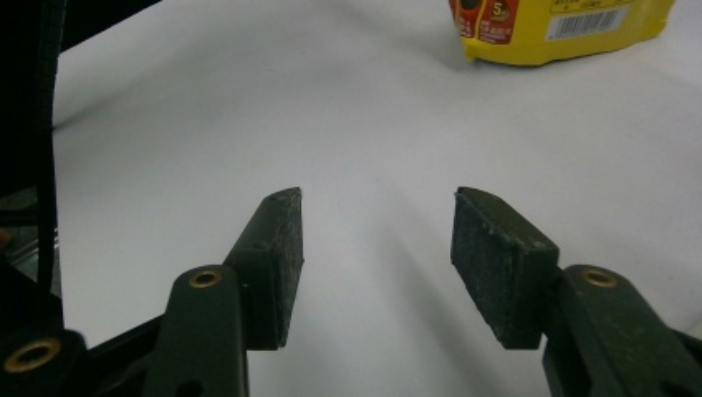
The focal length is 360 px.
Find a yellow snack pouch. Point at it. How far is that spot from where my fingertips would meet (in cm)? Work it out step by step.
Where the fingertips would meet: at (378, 219), depth ≈ 11.2 cm
Yellow snack pouch: at (517, 32), depth ≈ 17.8 cm
Ahead = object depth − fingertip depth = 17.8 − 11.2 = 6.6 cm
Right of the fingertips ≈ 7.4 cm
Down from the fingertips ≈ -8.9 cm
Total distance = √(ahead² + right² + down²) = √(6.6² + 7.4² + (-8.9)²) = 13.3 cm
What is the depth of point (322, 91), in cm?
22.3
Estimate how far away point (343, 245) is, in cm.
16.4
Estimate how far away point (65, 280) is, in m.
0.19
